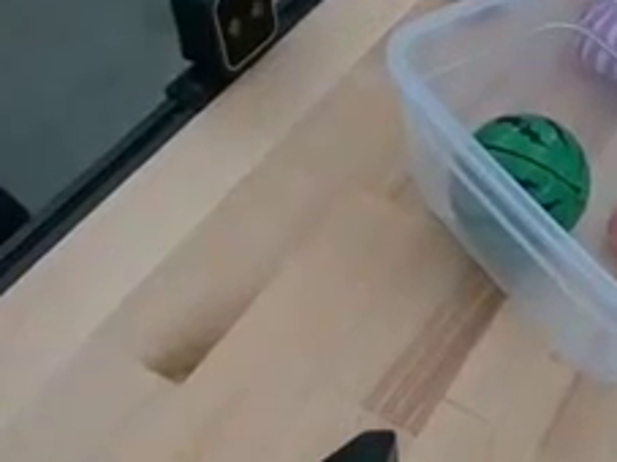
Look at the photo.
I'd like to know the distance between point 93,226 and point 411,343.
(a) 0.152 m (b) 0.094 m
=> (a) 0.152 m
I'd like to know the distance between point 577,256 and point 379,313.
(a) 0.109 m (b) 0.064 m
=> (a) 0.109 m
I'd like to know the distance between point 134,31 and point 123,112.
(a) 0.214 m (b) 0.368 m (c) 0.634 m (d) 0.124 m
=> (a) 0.214 m
Tell me which of point 123,112 and point 42,449 sits nearer to the lens.
(a) point 123,112 (b) point 42,449
=> (b) point 42,449
Check whether the distance from the camera to point 577,256 is below 0.2 m.
(a) No (b) Yes
=> (a) No
From the camera's point of view, is point 134,31 or point 411,343 farther away?
(a) point 134,31 (b) point 411,343
=> (a) point 134,31
What distance is point 93,226 from the camera at?
(a) 0.415 m (b) 0.787 m
=> (a) 0.415 m
